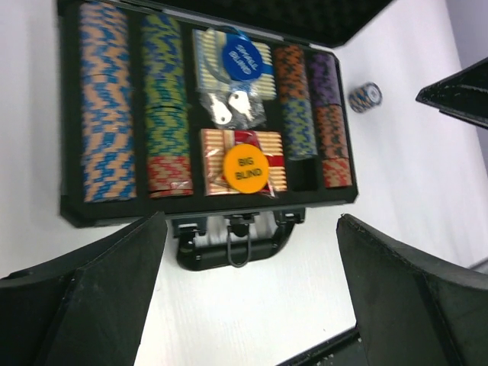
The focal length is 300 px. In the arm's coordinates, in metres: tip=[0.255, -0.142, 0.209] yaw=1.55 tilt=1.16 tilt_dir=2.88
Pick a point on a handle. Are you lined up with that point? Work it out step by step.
Handle: at (232, 245)
Going straight down, the gripper lands at: (176, 236)
Gap right in the image ≈ 0.069 m
Gap up in the image ≈ -0.008 m
Image right, in the arm's axes = (cos(yaw), sin(yaw)) = (cos(1.55), sin(1.55)) = (0.021, 1.000)
Image up, in the arm's axes = (-sin(yaw), cos(yaw)) = (-1.000, 0.021)
Move = gap right * image right + gap up * image up = 0.069 * (0.021, 1.000) + (-0.008) * (-1.000, 0.021) = (0.009, 0.069) m
Target = tip + move = (0.255, -0.142) + (0.009, 0.069) = (0.264, -0.073) m
Length of the move = sqrt(0.009^2 + 0.069^2) = 0.070 m
Lined up (within 0.02 m)? 0.070 >= 0.02, so no
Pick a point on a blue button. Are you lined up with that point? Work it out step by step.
Blue button: at (242, 55)
Going straight down, the gripper lands at: (176, 236)
Gap right in the image ≈ 0.050 m
Gap up in the image ≈ 0.185 m
Image right, in the arm's axes = (cos(yaw), sin(yaw)) = (cos(1.55), sin(1.55)) = (0.021, 1.000)
Image up, in the arm's axes = (-sin(yaw), cos(yaw)) = (-1.000, 0.021)
Move = gap right * image right + gap up * image up = 0.050 * (0.021, 1.000) + 0.185 * (-1.000, 0.021) = (-0.184, 0.054) m
Target = tip + move = (0.255, -0.142) + (-0.184, 0.054) = (0.071, -0.088) m
Length of the move = sqrt((-0.184)^2 + 0.054^2) = 0.192 m
Lined up (within 0.02 m)? 0.192 >= 0.02, so no
